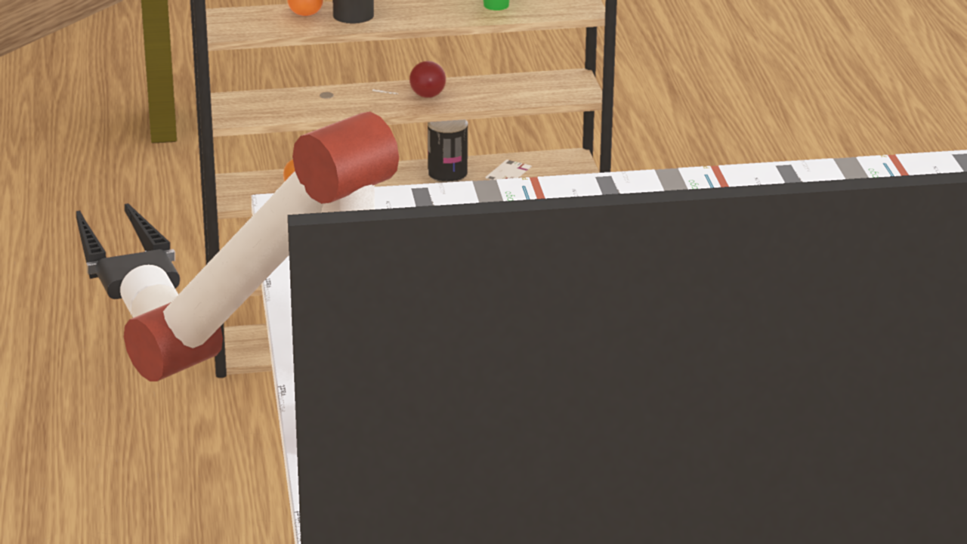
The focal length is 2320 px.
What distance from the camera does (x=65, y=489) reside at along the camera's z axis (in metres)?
4.024

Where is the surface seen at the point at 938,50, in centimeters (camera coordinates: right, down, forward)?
(111.0, -54.1, 566.4)

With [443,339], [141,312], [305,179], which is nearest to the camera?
[443,339]

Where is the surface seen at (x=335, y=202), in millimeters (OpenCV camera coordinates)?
(-153, -72, 2391)

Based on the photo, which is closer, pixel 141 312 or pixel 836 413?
pixel 836 413

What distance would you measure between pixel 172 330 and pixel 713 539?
71.0cm

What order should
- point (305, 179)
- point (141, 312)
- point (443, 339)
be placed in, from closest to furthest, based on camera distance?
point (443, 339) → point (305, 179) → point (141, 312)

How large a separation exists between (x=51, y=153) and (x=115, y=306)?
2.316ft

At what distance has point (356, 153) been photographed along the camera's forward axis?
2.358 meters

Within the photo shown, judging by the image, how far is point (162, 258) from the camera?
8.873 feet

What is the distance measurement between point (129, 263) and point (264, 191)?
5.141ft

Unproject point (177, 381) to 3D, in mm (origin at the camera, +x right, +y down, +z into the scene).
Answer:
(-571, 204, 4331)

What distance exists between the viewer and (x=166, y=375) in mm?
2561

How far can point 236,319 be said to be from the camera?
14.857ft

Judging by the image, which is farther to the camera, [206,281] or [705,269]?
[206,281]

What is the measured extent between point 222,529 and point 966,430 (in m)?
2.032

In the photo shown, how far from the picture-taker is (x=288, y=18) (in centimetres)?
411.3

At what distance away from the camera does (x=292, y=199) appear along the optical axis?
240.9cm

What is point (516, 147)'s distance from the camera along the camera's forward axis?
5187 mm

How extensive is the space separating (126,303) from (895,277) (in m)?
0.986

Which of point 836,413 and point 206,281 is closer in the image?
point 836,413

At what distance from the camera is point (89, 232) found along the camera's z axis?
2.754 meters

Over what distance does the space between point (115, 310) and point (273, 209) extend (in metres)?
2.187
